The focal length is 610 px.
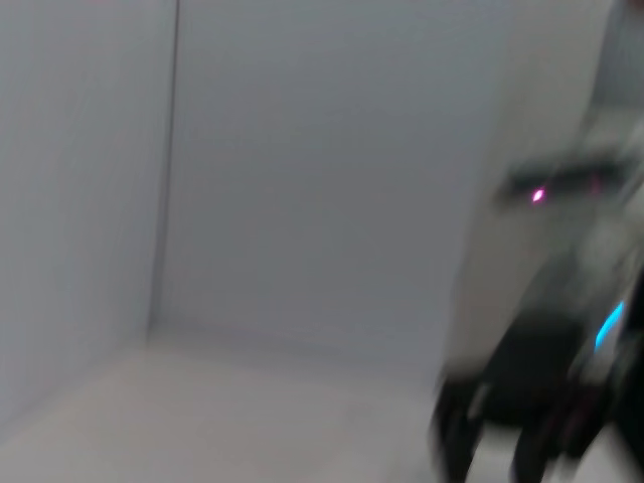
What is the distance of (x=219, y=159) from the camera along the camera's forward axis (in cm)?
73.3

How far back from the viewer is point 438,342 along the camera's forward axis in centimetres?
71.1

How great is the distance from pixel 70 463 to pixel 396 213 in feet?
1.352

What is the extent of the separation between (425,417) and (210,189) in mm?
360

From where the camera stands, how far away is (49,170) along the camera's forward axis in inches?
21.09

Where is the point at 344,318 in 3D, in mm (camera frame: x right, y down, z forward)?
(35, 89, 730)

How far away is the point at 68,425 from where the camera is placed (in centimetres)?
56.9

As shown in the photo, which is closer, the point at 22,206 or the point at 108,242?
the point at 22,206

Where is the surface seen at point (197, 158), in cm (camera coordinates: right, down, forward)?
(-14.1, -10.4, 73.8)

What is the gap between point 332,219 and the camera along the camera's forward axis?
0.716 metres

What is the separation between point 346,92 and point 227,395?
1.176ft

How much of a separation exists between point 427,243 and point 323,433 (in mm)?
240

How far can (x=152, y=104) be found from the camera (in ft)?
2.279

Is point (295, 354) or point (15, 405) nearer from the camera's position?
point (15, 405)

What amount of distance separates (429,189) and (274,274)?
0.209m

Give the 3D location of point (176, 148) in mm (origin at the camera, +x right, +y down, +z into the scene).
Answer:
(-167, -116, 742)

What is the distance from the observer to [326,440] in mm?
603

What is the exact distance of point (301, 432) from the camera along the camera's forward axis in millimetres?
612

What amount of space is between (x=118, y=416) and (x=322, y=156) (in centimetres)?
35.1

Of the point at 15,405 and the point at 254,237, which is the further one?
the point at 254,237

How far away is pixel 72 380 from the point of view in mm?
626
